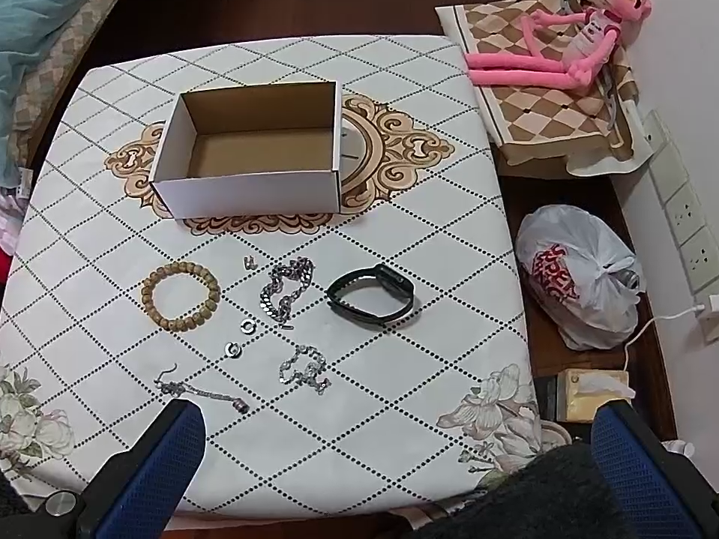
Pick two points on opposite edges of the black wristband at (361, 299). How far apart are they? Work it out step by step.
True size ≈ 7.4 cm
Opposite edges: (332, 308), (413, 286)
Size in pixels = sqrt((413 - 332)^2 + (308 - 286)^2) = 84 px
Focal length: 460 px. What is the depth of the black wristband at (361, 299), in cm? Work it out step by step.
Distance = focal length * true size / size in pixels = 460 * 7.4 / 84 = 40.5 cm
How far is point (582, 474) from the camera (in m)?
0.32
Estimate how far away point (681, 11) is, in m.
0.61
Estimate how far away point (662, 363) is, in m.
0.79
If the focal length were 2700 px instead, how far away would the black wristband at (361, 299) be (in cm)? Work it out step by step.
Distance = focal length * true size / size in pixels = 2700 * 7.4 / 84 = 237.9 cm
